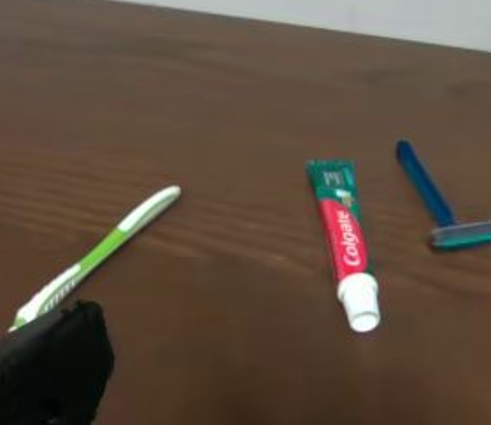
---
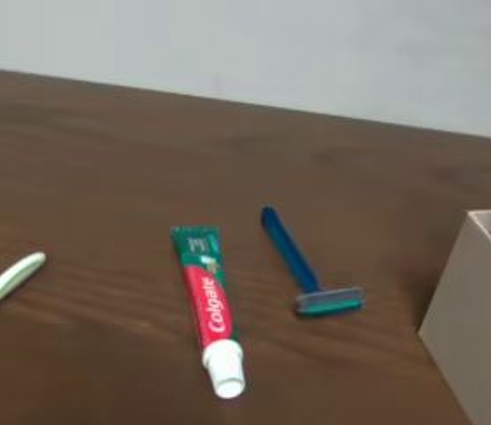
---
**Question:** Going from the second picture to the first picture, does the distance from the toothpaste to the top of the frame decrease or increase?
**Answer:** decrease

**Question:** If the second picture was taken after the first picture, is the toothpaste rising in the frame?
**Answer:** no

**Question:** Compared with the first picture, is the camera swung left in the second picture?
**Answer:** no

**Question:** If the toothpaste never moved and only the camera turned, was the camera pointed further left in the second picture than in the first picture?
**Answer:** no

